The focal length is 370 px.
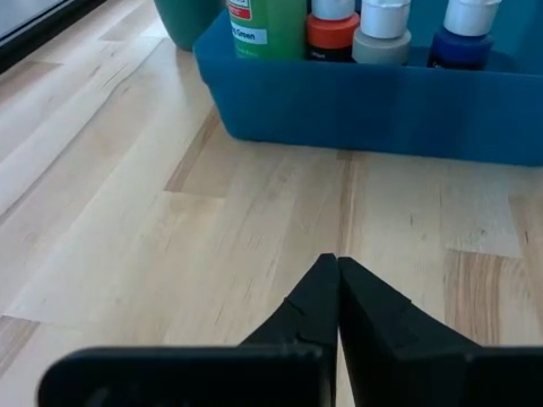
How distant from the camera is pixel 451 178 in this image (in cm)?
23.2

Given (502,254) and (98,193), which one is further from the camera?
(98,193)

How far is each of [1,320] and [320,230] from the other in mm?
174

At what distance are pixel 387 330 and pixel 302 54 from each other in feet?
0.708

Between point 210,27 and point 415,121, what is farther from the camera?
point 210,27

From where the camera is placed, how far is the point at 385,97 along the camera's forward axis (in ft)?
0.704

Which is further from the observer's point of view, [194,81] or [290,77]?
[194,81]

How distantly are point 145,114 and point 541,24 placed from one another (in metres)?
0.340

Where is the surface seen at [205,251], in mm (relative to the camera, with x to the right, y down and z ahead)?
(-37, 28, 213)

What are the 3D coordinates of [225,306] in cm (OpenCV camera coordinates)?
(-2.3, 5.3, 18.9)

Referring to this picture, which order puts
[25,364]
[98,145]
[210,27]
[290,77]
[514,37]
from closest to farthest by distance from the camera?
[25,364] < [290,77] < [210,27] < [98,145] < [514,37]

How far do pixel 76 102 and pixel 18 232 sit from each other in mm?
145

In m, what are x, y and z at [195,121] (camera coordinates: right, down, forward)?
(-0.060, -0.065, 0.299)

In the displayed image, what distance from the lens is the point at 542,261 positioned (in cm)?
18.5

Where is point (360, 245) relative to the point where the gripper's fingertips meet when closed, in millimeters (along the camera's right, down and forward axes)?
(31, 4, 97)

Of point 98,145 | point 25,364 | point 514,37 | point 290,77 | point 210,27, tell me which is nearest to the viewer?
point 25,364

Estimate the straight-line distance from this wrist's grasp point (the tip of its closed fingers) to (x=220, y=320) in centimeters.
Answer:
9.7

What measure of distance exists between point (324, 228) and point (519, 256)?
4.31 inches

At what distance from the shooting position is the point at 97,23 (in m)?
0.455

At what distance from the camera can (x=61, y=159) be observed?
11.09 inches

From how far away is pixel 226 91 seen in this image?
0.789 ft

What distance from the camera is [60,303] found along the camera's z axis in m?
0.201

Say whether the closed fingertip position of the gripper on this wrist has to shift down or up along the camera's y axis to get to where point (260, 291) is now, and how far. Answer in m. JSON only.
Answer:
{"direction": "down", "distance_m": 0.026}

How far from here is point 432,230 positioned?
0.679 feet

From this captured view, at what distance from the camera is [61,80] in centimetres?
36.3

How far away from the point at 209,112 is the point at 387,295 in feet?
0.851

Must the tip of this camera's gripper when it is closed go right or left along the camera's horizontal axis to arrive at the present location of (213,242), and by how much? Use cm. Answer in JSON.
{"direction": "left", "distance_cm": 5.3}
